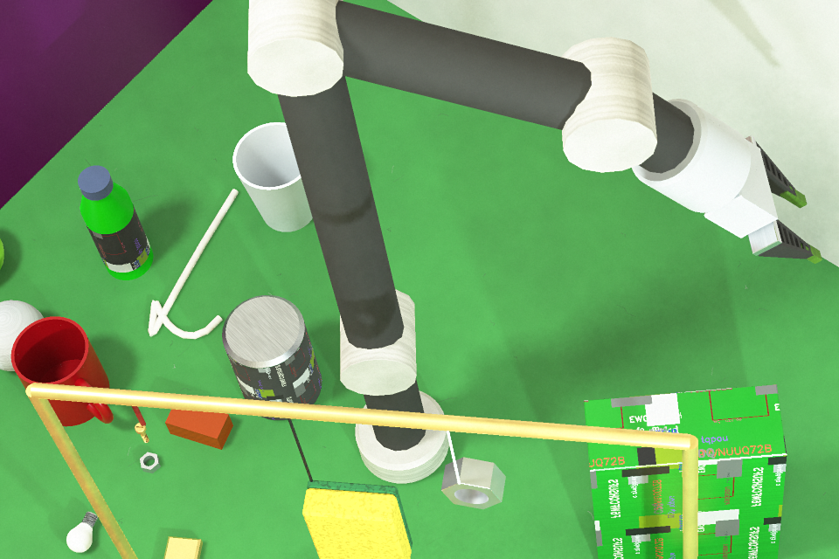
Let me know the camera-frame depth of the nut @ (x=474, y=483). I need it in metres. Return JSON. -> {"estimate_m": 1.49}
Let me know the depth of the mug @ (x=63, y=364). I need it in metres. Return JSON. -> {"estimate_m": 1.98}
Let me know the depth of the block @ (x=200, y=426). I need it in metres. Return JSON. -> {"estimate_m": 1.91}
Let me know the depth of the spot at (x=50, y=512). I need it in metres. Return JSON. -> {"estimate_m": 1.91}
